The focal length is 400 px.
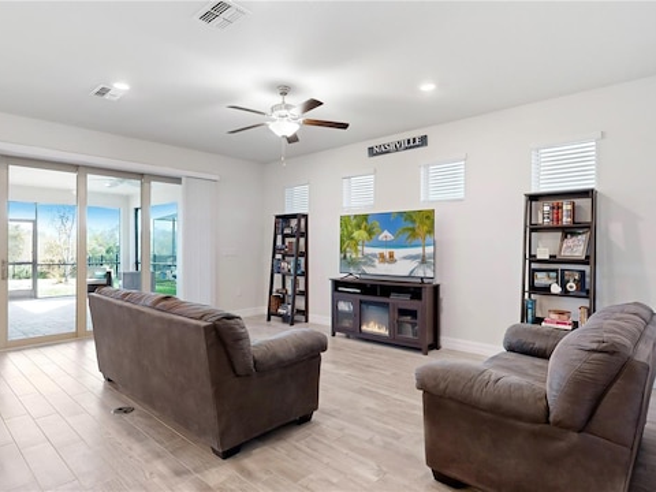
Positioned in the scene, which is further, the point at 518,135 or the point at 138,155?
the point at 138,155

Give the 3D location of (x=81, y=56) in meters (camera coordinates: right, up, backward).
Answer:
(-2.07, 1.58, -3.33)

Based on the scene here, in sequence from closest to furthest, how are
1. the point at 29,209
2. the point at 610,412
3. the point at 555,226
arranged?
the point at 610,412
the point at 555,226
the point at 29,209

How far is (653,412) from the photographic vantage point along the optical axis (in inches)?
129

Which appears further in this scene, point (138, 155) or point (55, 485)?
point (138, 155)

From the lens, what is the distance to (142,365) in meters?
3.01

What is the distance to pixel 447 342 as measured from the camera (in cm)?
517

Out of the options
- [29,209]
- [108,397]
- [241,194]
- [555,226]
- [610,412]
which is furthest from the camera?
[241,194]

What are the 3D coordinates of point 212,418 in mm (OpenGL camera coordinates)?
(-698, -1042, -2419)

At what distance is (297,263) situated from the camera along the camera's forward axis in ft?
22.3

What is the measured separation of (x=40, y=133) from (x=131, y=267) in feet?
6.97

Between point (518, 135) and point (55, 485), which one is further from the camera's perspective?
point (518, 135)

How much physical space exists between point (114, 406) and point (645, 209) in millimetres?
5031

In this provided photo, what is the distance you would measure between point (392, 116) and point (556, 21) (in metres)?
2.23

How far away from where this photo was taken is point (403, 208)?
5649 mm

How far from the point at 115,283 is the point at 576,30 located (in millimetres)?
6131

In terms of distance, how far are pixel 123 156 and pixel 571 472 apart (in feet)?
19.8

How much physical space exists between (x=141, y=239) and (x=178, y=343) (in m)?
4.06

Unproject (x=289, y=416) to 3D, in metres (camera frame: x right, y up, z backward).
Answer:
(-0.27, -1.18, -2.80)

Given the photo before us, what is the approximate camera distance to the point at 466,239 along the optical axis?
199 inches

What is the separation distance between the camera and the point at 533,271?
4.34 m

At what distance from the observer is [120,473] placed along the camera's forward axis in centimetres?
229

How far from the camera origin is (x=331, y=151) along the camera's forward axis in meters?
6.55
